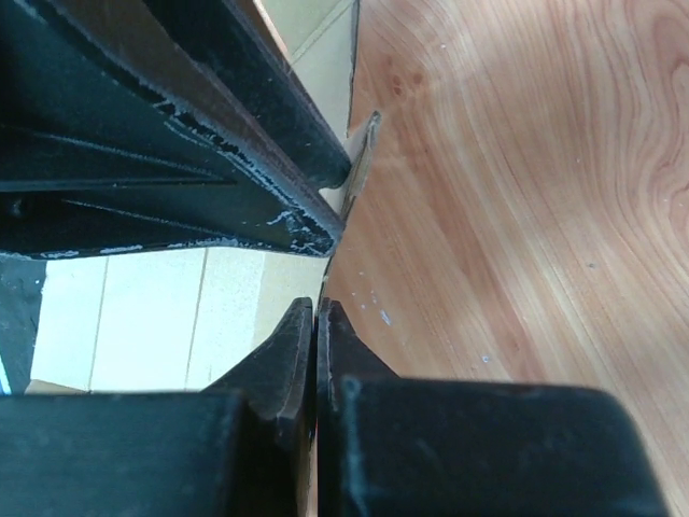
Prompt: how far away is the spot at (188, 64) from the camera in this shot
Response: It's 7.6 cm away.

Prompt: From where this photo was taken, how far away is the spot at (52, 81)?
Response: It's 7.3 cm away.

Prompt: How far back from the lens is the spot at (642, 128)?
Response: The camera is 20.5 cm from the spot at (642, 128).

